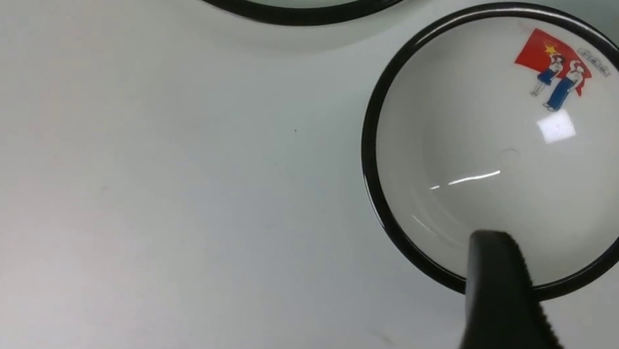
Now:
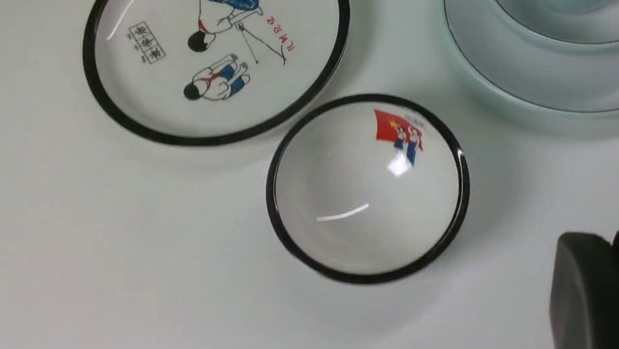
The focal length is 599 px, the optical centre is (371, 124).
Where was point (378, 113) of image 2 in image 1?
[537, 33]
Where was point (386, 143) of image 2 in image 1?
[527, 71]
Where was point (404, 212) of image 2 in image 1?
[528, 170]
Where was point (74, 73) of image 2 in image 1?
out of view
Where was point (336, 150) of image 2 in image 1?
[455, 67]
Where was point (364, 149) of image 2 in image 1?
[493, 72]
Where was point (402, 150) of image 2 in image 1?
[548, 87]
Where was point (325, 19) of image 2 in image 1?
out of view
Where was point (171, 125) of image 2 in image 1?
out of view
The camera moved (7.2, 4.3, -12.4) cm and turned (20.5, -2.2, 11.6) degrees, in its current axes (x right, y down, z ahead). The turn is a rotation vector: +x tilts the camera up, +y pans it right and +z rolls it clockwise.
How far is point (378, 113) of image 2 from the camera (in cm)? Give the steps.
Same point in image 1: (537, 33)
Lens distortion: small
Without the rotation = (537, 33) rotated by (-20.5, 2.2, -11.6) degrees = (562, 214)
Parallax in x = 562 - 378 = 184 px
Pixels from centre = 562 - 371 = 191 px
Depth = (focal length * move right - pixels from centre * move ahead) / parallax = (599 * 7.2 - 191 * (-12.4)) / 184 = (4312.8 - (-2368.4)) / 184 = 6681.2 / 184 = 36.3 cm
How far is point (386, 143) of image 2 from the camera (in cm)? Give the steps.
Same point in image 1: (527, 71)
Lens distortion: small
Without the rotation = (527, 71) rotated by (-20.5, 2.2, -11.6) degrees = (564, 254)
Parallax in x = 564 - 386 = 178 px
Pixels from centre = 564 - 371 = 193 px
Depth = (focal length * move right - pixels from centre * move ahead) / parallax = (599 * 7.2 - 193 * (-12.4)) / 178 = (4312.8 - (-2393.2)) / 178 = 6706 / 178 = 37.7 cm
